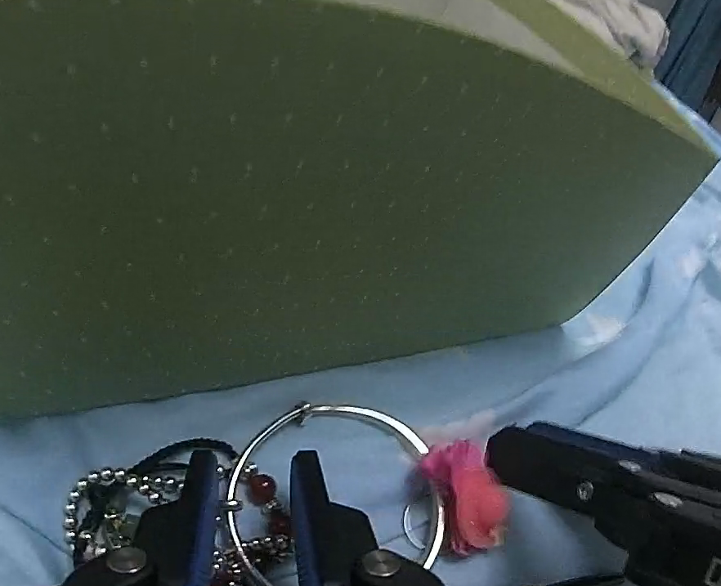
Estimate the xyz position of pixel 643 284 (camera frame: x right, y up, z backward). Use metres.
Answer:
(0.173, 0.009, -0.270)

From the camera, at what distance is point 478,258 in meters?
0.140

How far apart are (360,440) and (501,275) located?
0.066m

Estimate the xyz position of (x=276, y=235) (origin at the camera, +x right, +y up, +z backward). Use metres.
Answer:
(-0.016, 0.011, -0.098)

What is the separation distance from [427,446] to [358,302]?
0.167ft

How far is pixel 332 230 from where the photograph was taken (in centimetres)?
10.4

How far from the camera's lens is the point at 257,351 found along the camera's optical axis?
12.8 centimetres

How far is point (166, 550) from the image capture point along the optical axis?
75mm

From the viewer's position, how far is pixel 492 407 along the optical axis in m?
0.170

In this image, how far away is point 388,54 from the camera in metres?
0.077

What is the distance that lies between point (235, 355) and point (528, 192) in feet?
0.287

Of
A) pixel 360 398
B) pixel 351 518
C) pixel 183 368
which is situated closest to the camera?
pixel 351 518

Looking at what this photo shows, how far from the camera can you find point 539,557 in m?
0.138

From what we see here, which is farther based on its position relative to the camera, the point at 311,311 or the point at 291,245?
the point at 311,311

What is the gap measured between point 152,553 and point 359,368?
0.312ft

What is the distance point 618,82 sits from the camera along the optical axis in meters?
0.184

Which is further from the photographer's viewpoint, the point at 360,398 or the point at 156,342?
the point at 360,398

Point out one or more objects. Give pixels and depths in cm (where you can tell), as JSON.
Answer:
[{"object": "silver bangle", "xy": [341, 421]}, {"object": "red bead string", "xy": [263, 490]}, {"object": "ball chain", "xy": [73, 509]}, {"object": "green open-topped box", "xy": [259, 192], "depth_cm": 8.7}]
